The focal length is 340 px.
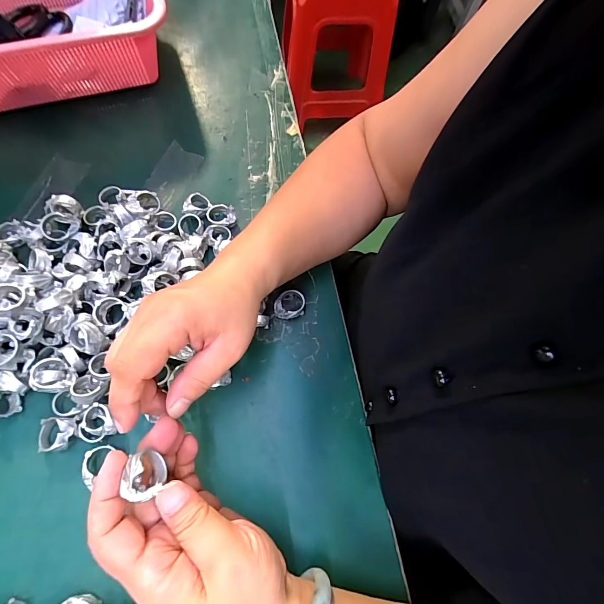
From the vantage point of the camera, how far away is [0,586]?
0.235 m

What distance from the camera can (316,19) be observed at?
1083 millimetres

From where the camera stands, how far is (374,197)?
0.317 metres

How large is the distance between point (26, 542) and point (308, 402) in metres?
0.232

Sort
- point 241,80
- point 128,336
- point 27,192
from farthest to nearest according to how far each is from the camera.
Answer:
point 241,80, point 27,192, point 128,336

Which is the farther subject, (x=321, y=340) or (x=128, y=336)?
(x=321, y=340)

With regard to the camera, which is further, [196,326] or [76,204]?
[76,204]

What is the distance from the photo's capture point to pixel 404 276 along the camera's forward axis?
0.235 metres

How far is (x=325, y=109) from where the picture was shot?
1.239 metres

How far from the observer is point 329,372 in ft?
0.993

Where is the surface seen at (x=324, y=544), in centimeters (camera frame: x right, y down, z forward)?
(1.6, 17.9, 25.3)

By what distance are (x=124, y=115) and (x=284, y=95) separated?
189 mm

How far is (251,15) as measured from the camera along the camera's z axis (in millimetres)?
472

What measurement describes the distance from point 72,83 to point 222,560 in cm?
47.2

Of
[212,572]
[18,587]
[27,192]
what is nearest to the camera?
[212,572]

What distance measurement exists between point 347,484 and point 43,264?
326 millimetres

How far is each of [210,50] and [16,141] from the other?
25.6 cm

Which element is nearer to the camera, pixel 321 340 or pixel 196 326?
pixel 196 326

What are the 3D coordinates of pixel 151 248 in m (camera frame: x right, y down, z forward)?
(-0.136, -0.048, 0.305)

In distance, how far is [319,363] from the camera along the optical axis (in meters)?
0.306

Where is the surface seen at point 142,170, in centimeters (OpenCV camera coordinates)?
(-17.6, -14.4, 37.4)

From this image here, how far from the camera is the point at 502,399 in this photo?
6.65 inches
